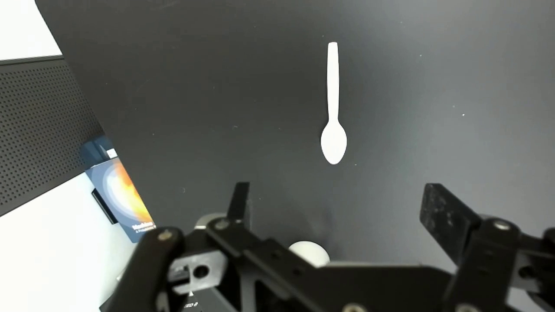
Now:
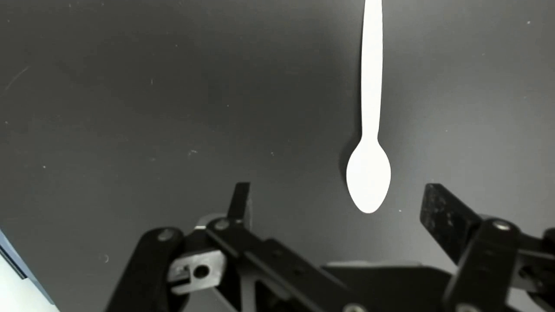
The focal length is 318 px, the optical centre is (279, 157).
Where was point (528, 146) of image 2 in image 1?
[428, 126]
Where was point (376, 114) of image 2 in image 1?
[336, 106]
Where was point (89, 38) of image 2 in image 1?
[181, 64]
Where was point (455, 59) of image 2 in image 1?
[380, 75]
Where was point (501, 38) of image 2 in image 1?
[405, 64]
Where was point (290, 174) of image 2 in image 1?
[289, 141]
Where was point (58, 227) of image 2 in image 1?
[157, 170]
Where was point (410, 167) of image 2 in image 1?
[359, 138]
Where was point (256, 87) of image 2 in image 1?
[270, 90]
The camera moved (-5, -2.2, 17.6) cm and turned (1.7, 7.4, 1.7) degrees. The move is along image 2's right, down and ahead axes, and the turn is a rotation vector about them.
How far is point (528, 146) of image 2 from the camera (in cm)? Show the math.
Same point in image 1: (428, 126)
Lens distortion: small
Corrected for the turn = (428, 126) rotated by (-1.7, -7.4, -1.7) degrees = (379, 133)
Disparity in x = 379 - 528 = -149 px
Pixels from centre = 379 - 279 = 100 px
Depth = (focal length · move right - pixels from centre · move ahead) / disparity = (318 · (-5) - 100 · 17.6) / (-149) = (-1590 - 1760) / (-149) = -3350 / (-149) = 22.5 cm
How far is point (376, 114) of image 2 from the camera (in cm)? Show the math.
Same point in image 1: (336, 106)
Lens distortion: small
Corrected for the turn = (336, 106) rotated by (-1.7, -7.4, -1.7) degrees = (293, 115)
Disparity in x = 293 - 376 = -83 px
Pixels from centre = 293 - 279 = 14 px
Depth = (focal length · move right - pixels from centre · move ahead) / disparity = (318 · (-5) - 14 · 17.6) / (-83) = (-1590 - 246.4) / (-83) = -1836.4 / (-83) = 22.1 cm
